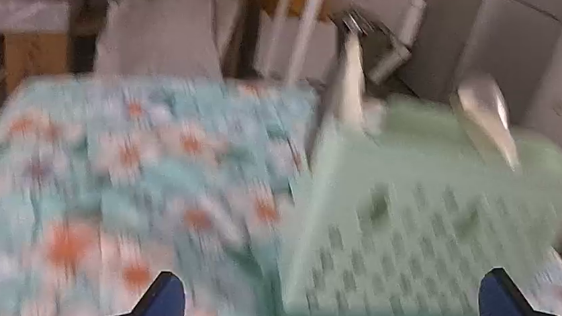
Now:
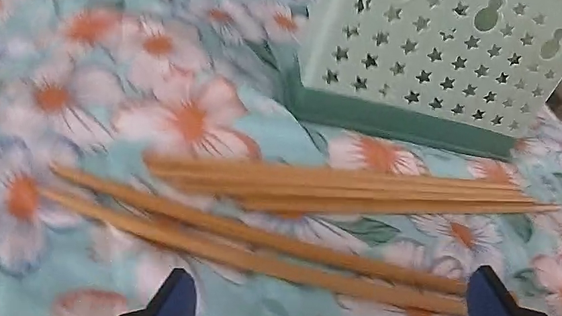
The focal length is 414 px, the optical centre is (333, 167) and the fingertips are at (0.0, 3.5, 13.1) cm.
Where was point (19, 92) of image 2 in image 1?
out of view
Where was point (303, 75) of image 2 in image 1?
[284, 294]
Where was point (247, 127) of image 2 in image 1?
out of view
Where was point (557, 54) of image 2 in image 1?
[544, 228]
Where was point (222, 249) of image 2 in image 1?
out of view
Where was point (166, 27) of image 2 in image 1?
[143, 250]
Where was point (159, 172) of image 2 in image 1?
out of view
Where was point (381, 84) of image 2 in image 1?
[362, 294]
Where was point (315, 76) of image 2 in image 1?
[294, 300]
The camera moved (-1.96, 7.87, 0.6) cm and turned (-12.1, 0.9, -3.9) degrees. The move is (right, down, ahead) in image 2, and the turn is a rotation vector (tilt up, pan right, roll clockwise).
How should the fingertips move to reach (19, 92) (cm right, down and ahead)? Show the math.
Same point in image 1: out of view, so can't triangulate
Depth ≈ 15.8 cm
Right of the camera ≈ -15.5 cm
Down from the camera ≈ -3.7 cm
From the fingertips = (right, down, depth) - fingertips = (-15.5, -3.7, 15.8) - (0.0, 3.5, 13.1) = (-15.5, -7.2, 2.7) cm
If I closed now, would that point be between the fingertips? no
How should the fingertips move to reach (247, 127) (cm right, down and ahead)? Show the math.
Same point in image 1: out of view, so can't triangulate
Depth ≈ 21.1 cm
Right of the camera = (x - centre x) · depth / focal length = (247 - 333) · 21.1 / 414 = -4.4 cm
Down from the camera = (y - centre y) · depth / focal length = (127 - 167) · 21.1 / 414 = -2.0 cm
From the fingertips = (right, down, depth) - fingertips = (-4.4, -2.0, 21.1) - (0.0, 3.5, 13.1) = (-4.4, -5.5, 8.0) cm
If I closed now, would that point be between the fingertips? no
